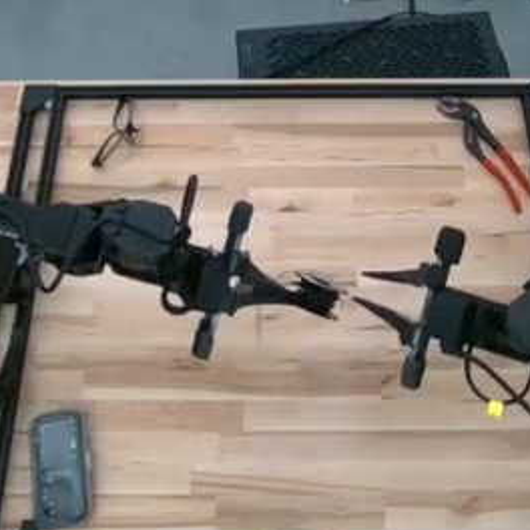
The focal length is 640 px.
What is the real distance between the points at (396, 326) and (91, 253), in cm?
34.4
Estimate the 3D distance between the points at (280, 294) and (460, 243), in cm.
21.1
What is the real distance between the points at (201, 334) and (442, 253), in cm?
28.2
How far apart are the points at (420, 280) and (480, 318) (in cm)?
7.5
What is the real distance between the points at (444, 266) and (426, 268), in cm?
3.3
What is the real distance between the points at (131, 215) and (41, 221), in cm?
12.1
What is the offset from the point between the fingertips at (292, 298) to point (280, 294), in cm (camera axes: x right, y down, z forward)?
-1.4, -0.6, -1.0
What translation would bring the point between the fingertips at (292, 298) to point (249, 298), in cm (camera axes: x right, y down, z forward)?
-4.8, -0.3, -1.7
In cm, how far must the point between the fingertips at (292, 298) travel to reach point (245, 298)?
5.7
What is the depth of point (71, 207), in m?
0.71
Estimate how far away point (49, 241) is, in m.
0.69
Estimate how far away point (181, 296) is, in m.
0.69
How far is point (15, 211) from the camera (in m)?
0.69
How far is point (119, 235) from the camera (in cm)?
63.4
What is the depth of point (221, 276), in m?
0.67
